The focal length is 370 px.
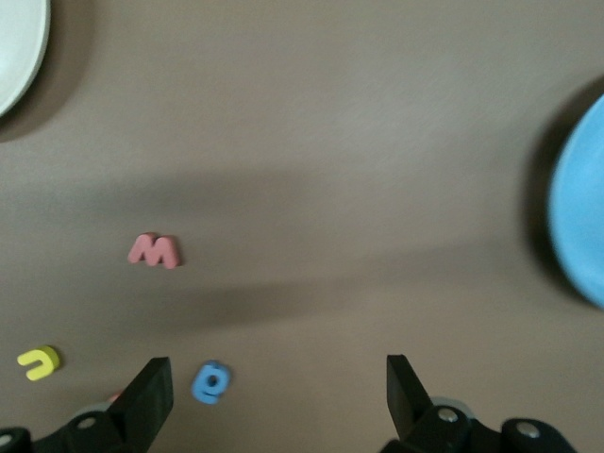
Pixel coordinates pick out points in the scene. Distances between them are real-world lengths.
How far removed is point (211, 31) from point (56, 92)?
4.72 inches

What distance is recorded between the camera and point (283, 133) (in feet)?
0.88

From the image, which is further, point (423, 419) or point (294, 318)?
point (294, 318)

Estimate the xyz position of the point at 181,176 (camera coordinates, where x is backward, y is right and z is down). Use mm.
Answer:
(-271, -91, -39)

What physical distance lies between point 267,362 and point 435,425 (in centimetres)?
21.9

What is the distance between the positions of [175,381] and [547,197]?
0.33m

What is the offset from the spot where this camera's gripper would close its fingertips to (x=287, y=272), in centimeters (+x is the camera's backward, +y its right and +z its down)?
(-12.3, -0.2, -2.5)

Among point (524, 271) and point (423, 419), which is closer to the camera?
point (423, 419)

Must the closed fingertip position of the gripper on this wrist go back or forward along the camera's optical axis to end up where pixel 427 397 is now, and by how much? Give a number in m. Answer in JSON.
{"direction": "back", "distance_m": 0.048}

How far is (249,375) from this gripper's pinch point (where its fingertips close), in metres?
0.16

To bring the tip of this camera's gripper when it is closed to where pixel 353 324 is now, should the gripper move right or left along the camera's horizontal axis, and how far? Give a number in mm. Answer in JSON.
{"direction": "right", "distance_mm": 51}

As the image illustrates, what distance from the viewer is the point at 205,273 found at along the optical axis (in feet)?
0.94

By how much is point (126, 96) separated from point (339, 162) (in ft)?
0.53

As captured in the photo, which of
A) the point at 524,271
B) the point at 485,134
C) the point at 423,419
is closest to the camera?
the point at 423,419

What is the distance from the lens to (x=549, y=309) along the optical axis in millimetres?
298

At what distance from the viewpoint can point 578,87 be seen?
0.874ft

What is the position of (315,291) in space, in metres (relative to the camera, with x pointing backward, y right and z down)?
(-0.291, 0.009, 0.050)

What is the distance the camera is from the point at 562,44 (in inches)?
10.27

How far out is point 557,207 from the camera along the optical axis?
26.1cm

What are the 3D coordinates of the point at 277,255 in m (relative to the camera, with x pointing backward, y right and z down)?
(-0.284, -0.020, 0.021)

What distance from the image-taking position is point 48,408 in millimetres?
304

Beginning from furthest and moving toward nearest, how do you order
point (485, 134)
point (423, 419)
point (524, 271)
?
point (524, 271), point (485, 134), point (423, 419)

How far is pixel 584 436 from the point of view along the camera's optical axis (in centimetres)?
32.2

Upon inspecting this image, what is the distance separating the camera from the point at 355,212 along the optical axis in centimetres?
28.0

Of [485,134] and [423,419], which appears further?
[485,134]

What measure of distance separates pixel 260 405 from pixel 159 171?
208 millimetres

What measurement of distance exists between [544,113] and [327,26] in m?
0.17
